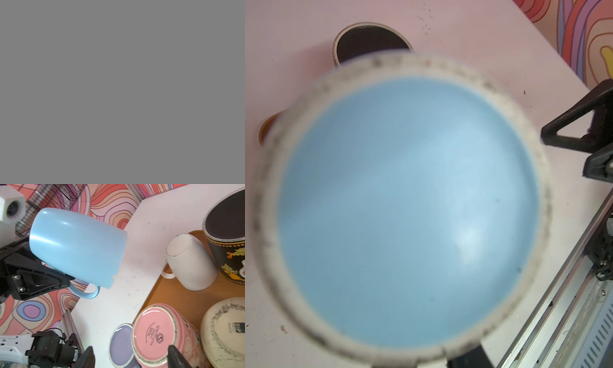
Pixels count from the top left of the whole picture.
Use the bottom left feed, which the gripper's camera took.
Prompt: What's the camera depth reading for the spot at <212, 217>, in mm? Number only.
Response: 215

Prompt: I need to know: is the small white mug at pixel <191, 262> nearer the camera than the spot at <132, 267> is?
Response: Yes.

Prompt: What's the camera's distance to the spot at <207, 322>, in mm? Number only.
Response: 172

Prompt: The spot at <39, 231> — depth, in mm? Number only.
Response: 153

Prompt: Can you tell how far the spot at <145, 318> is from the camera, in mm? Number only.
Response: 209

Prompt: Please estimate how far the small white mug at pixel <191, 262> lies from the spot at <207, 322>. Give it in mm. Number only.
Response: 109

Prompt: If you measured from the camera, would the spot at <176, 214> or the spot at <70, 232> be closer?
Response: spot at <70, 232>

